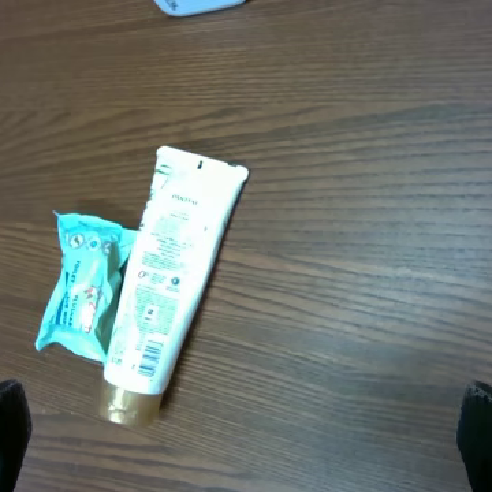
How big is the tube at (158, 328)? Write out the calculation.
True size ≈ 21.3 cm
Opposite edges: (133, 425), (204, 157)
Apparent size = √((204 − 133)² + (425 − 157)²) = 277 px
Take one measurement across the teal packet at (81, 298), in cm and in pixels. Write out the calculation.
True size ≈ 11.6 cm
Opposite edges: (71, 350), (97, 217)
Apparent size = √((97 − 71)² + (350 − 217)²) = 136 px
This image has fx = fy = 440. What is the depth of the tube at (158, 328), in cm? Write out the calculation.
Depth = focal length × true size / apparent size = 440 × 21.3 / 277 = 33.8 cm
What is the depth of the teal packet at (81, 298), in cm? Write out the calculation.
Depth = focal length × true size / apparent size = 440 × 11.6 / 136 = 37.5 cm
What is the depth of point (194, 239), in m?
0.35
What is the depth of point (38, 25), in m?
0.48
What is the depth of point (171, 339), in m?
0.33
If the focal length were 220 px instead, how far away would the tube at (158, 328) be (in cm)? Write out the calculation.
Depth = focal length × true size / apparent size = 220 × 21.3 / 277 = 16.9 cm
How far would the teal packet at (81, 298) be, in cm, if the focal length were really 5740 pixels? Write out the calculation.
Depth = focal length × true size / apparent size = 5740 × 11.6 / 136 = 489.6 cm
